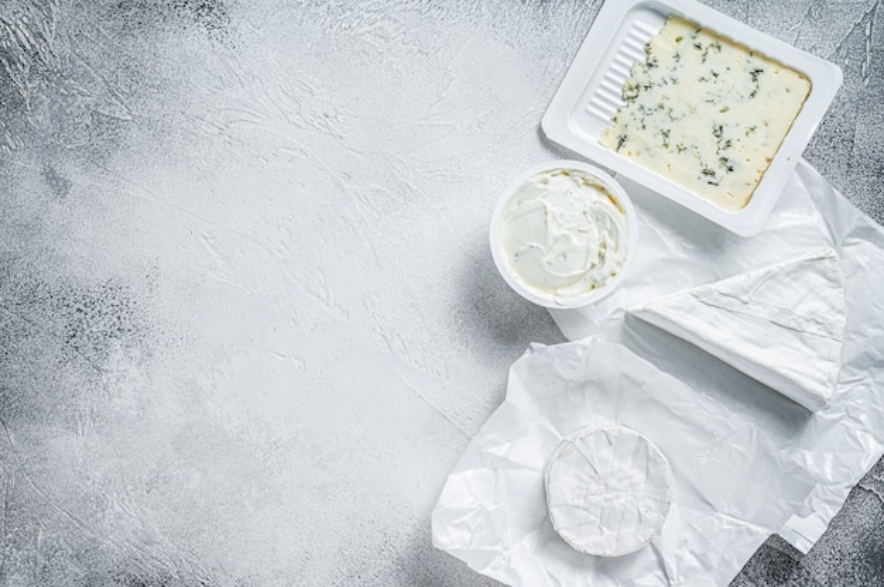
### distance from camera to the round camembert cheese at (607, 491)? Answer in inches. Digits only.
33.4

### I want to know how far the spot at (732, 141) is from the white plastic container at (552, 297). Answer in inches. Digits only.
6.4

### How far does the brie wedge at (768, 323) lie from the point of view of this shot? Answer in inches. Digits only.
33.5

